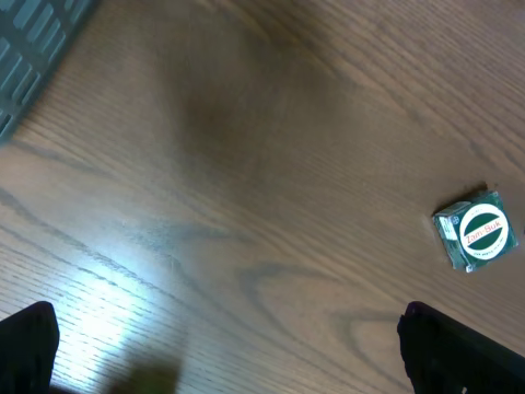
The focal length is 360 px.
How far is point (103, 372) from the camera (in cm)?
32.3
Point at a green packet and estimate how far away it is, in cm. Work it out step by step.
Location: (477, 234)
Opposite edges: (444, 245), (507, 219)
Apparent size = sqrt((507 - 444)^2 + (245 - 219)^2) = 68 px
Real size ≈ 6.7 cm
Distance = focal length * real size / apparent size = 360 * 6.7 / 68 = 35.5 cm
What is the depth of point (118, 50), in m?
0.319
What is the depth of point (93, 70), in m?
0.316
